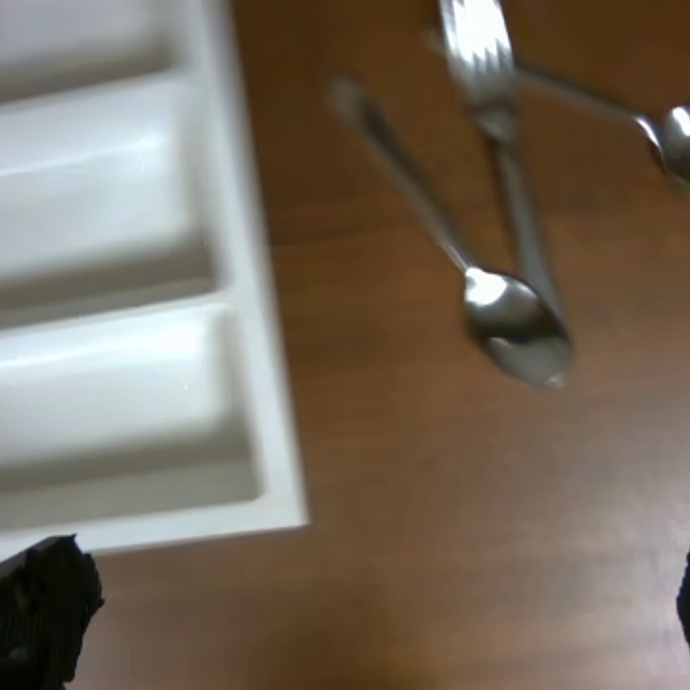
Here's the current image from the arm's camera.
### If you rotated this photo by 180 degrees, would the metal fork located at <476, 46> be the higher of the two, compared with the spoon located at <520, 332>?
A) yes B) no
B

### Tapping the metal fork located at <476, 46> on its right edge sends it which way, away from the centre or toward the centre of the image?
A) away from the centre B) toward the centre
B

### If someone viewed this photo upside down, would the spoon located at <520, 332> look higher than the metal fork located at <476, 46> to them?
A) no B) yes
B

